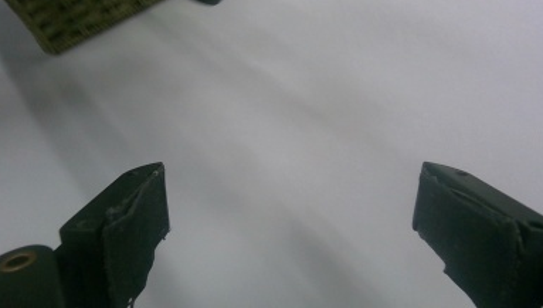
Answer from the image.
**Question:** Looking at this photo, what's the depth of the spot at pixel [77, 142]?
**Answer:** 0.205 m

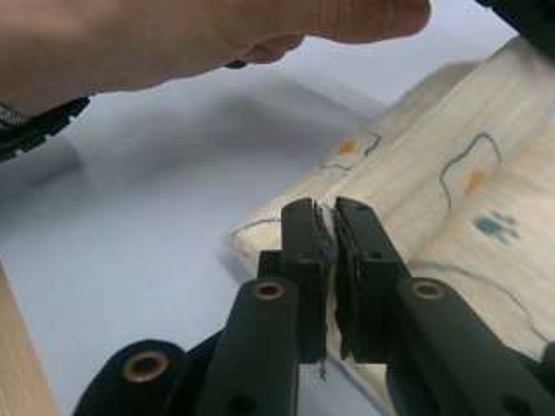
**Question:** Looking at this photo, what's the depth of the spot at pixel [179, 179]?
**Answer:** 0.201 m

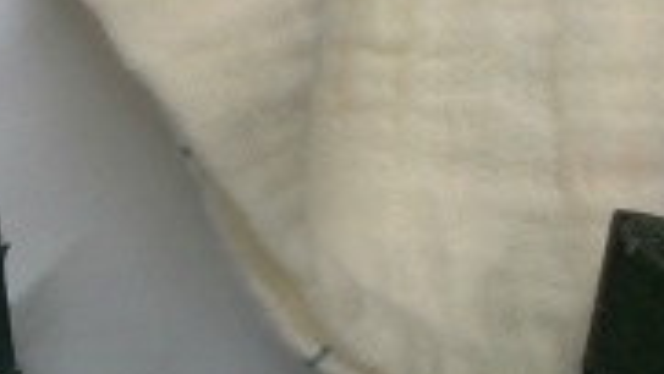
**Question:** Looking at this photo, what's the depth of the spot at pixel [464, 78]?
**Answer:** 0.117 m

